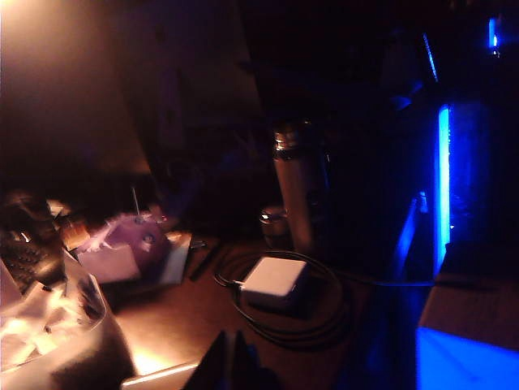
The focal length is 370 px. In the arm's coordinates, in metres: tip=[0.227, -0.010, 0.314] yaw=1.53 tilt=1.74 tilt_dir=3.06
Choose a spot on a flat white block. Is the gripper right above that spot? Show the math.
Flat white block: pixel (275, 277)
Where the gripper would land: below the picture
Gap right in the picture ~ -0.035 m
Gap up in the picture ~ 0.376 m
Picture right, in the arm's axes = (cos(yaw), sin(yaw)) = (cos(1.53), sin(1.53)) = (0.041, 0.999)
Picture up, in the arm's axes = (-sin(yaw), cos(yaw)) = (-0.999, 0.041)
Move = gap right * picture right + gap up * picture up = -0.035 * (0.041, 0.999) + 0.376 * (-0.999, 0.041) = (-0.377, -0.020) m
Target = tip + move = (0.227, -0.010) + (-0.377, -0.020) = (-0.150, -0.030) m
Length of the move = sqrt((-0.377)**2 + (-0.020)**2) = 0.378 m
Lined up (within 0.02 m)? 0.378 >= 0.02, so no
